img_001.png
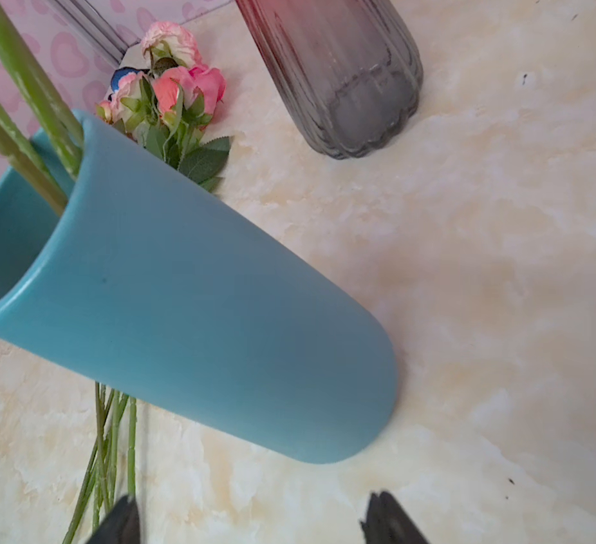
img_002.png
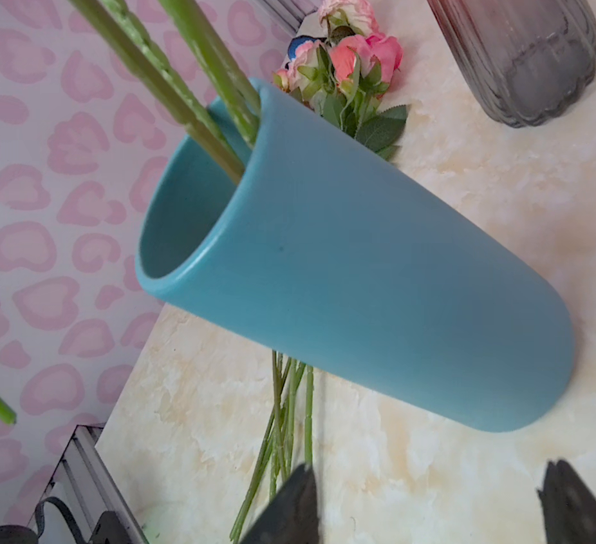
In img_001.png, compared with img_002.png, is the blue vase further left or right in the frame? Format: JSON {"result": "left"}
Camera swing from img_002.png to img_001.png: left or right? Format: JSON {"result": "right"}
